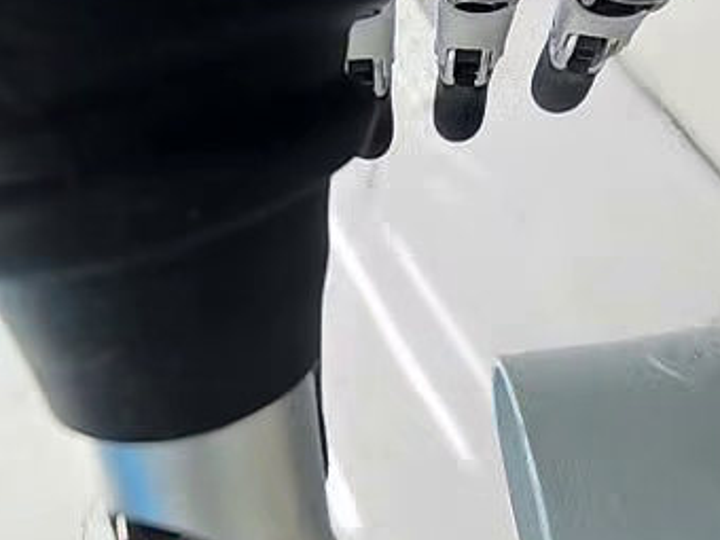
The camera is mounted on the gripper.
### The surface at x=261, y=331 is less than 30 millimetres from camera, true? Yes or no?
no

### Give the depth of the surface at x=674, y=409 relative to the camera.
160 millimetres

### How far off is the surface at x=123, y=430 from whoever took this picture?
65 millimetres

### The surface at x=60, y=375 — depth?
62 millimetres

### In this picture, how far from the camera is the surface at x=255, y=70?
52 millimetres

